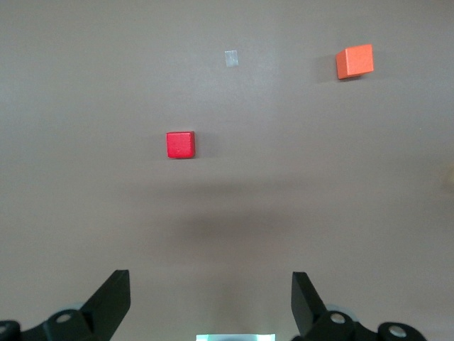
[request] For a two-finger grasp, how wide is the red block at [180, 141] in cm? Return JSON.
[reply] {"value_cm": 5.4}
[request] Checking: how far is the orange block at [355, 60] from the red block at [180, 141] in cm? Return JSON.
[reply] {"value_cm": 36.3}
[request] In this picture, how far from the camera is the red block at [180, 141] in cm? Return JSON.
[reply] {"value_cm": 53.7}
